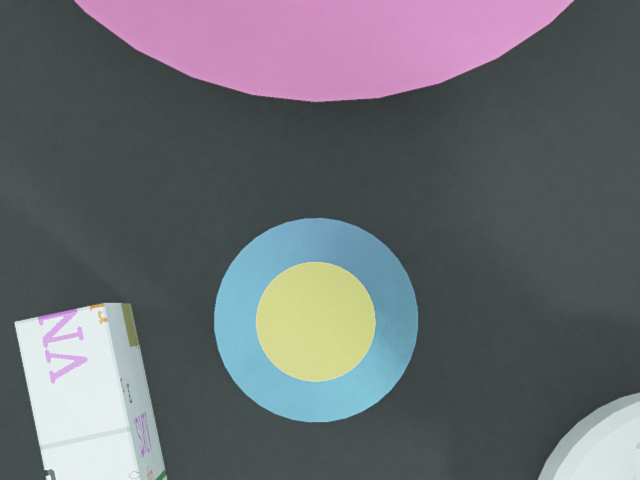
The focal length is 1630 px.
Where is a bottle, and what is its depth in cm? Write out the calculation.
Pixel: (316, 320)
Opposite edges: (214, 320), (417, 320)
Size in the image = 417 - 214 = 203 px
Physical size: about 5.6 cm
Depth = focal length * physical size / size in the image = 1630 * 5.6 / 203 = 45.0 cm
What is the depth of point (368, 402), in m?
0.45
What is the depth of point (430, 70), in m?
0.53
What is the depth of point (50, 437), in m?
0.48
